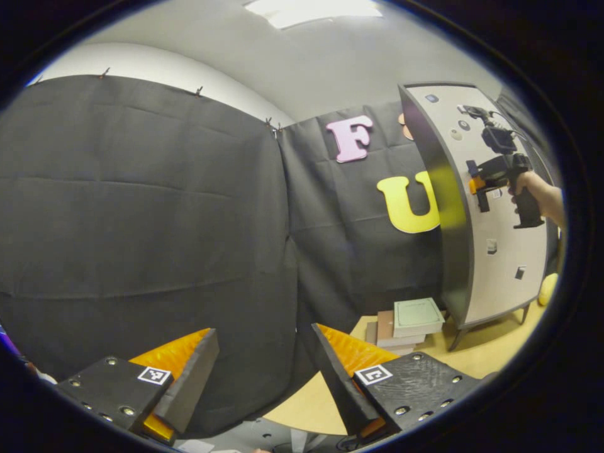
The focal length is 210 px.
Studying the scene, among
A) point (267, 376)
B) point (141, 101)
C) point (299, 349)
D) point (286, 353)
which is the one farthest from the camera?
point (299, 349)

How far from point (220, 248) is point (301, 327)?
774 millimetres

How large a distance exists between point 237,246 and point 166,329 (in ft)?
1.573

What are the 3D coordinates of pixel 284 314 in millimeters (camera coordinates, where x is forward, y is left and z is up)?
(958, 76, -524)

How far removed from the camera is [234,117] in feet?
3.318

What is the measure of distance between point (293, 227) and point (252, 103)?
1628mm

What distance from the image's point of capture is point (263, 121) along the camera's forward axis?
126.7cm

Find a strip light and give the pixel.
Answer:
[321,7]

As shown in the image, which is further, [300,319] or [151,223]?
[300,319]

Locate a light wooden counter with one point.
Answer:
(481, 352)

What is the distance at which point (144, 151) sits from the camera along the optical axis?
51.1 centimetres

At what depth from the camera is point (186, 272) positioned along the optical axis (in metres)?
0.580

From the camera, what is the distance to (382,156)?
1.020 meters

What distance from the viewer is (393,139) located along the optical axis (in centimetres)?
99.7

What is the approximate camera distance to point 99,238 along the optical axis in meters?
0.344

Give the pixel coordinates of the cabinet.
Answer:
(481, 251)

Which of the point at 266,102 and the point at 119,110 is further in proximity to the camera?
the point at 266,102

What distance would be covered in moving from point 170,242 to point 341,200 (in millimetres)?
871

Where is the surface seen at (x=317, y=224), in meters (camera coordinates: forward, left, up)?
(1.116, -0.087, 0.010)

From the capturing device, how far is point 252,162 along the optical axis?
1.042 meters
